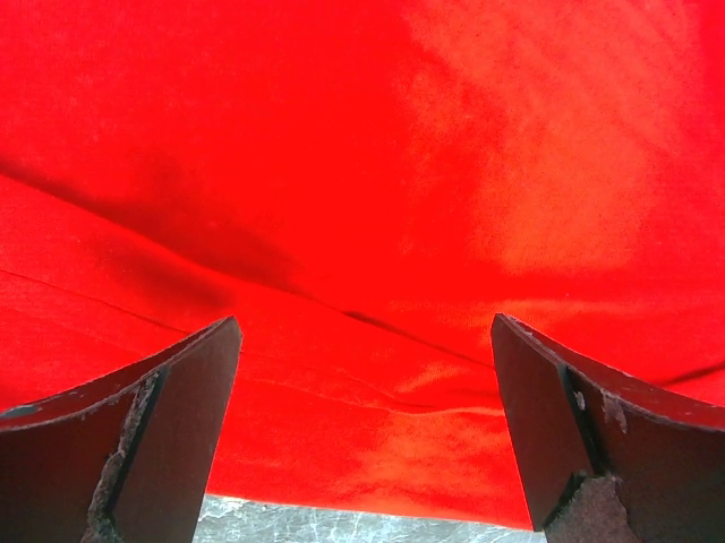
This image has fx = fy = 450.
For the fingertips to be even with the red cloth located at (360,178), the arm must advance 6.9 centimetres.
